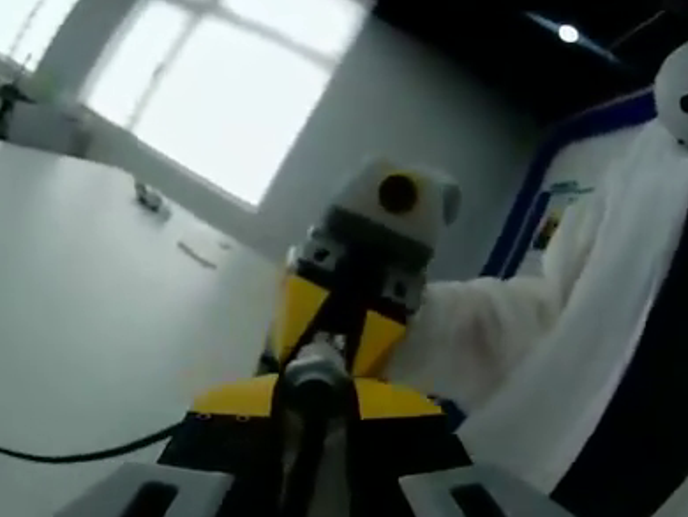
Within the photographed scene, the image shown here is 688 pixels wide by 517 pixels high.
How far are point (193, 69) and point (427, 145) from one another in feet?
5.587

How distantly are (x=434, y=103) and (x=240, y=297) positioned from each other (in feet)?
6.314

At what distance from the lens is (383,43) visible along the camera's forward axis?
225.0cm

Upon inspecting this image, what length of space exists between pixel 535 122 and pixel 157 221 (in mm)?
2592

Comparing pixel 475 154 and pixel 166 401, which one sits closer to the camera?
pixel 166 401

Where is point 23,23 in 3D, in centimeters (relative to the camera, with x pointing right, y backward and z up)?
(-278.8, -184.8, 196.3)

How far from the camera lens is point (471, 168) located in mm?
2435

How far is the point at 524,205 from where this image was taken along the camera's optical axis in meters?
2.296

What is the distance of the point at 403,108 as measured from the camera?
2335 millimetres

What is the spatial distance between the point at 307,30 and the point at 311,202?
120.1 cm

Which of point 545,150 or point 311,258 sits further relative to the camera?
point 545,150

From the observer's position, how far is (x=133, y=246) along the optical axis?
0.974 metres

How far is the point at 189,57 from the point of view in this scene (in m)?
2.159

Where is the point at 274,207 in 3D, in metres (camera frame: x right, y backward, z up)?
(-0.448, -2.361, 0.327)

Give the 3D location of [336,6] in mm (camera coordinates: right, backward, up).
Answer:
(-23, -2198, 1761)

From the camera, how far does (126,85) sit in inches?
84.11

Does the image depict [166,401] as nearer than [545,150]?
Yes

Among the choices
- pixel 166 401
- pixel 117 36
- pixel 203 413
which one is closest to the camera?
pixel 203 413

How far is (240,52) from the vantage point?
86.40 inches

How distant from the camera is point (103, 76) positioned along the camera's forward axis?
6.890 feet

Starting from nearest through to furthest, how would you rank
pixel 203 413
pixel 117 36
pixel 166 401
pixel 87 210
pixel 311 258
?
pixel 203 413 < pixel 311 258 < pixel 166 401 < pixel 87 210 < pixel 117 36

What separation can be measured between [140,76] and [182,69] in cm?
33.6

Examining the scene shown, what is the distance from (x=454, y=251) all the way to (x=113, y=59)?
2.854 metres
